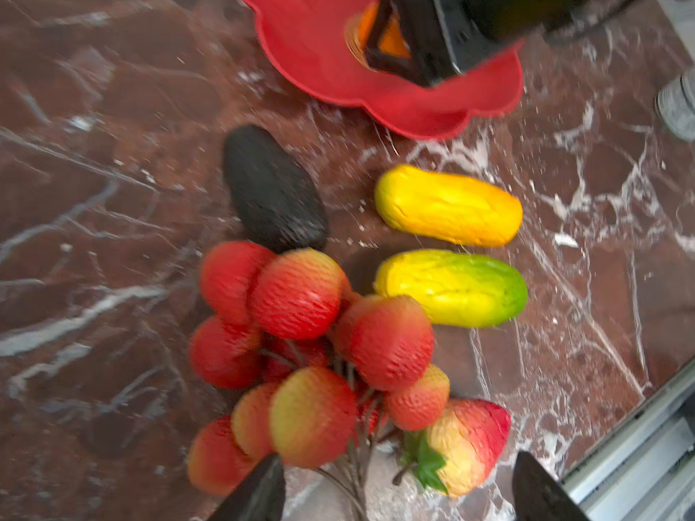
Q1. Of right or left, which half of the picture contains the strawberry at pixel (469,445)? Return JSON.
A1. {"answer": "right"}

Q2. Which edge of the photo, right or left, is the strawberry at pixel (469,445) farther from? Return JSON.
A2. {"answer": "left"}

